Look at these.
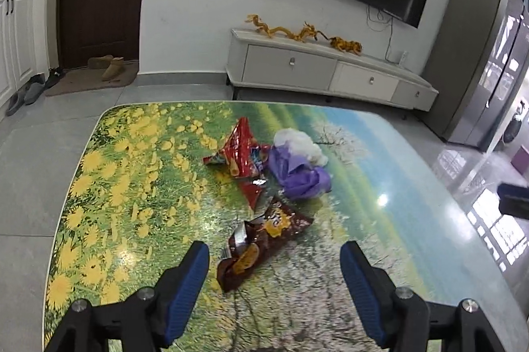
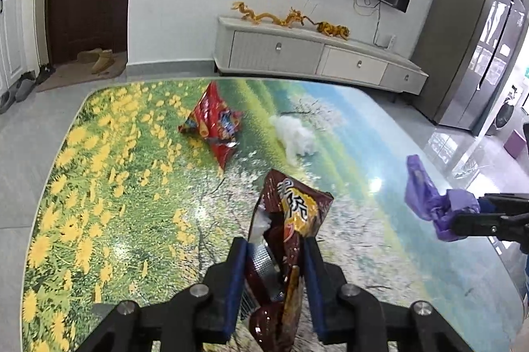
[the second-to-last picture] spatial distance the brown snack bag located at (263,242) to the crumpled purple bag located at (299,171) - 9.2 centimeters
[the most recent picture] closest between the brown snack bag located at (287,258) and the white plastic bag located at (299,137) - The brown snack bag
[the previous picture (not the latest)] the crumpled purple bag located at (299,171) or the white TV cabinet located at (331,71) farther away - The white TV cabinet
